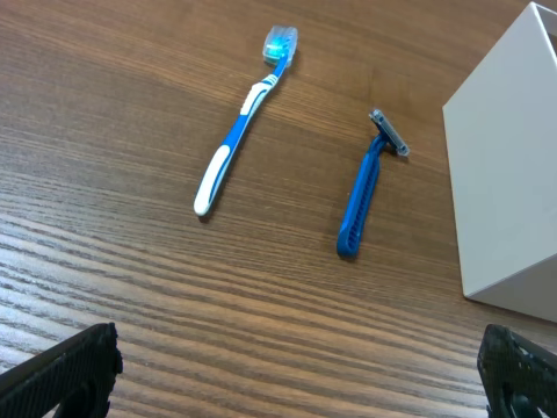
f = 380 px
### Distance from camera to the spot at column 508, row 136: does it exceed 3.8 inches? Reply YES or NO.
YES

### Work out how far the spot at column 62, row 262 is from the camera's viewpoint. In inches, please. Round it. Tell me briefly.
Estimated at 7 inches.

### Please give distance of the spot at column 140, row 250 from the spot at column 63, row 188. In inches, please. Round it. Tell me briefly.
Estimated: 2 inches.

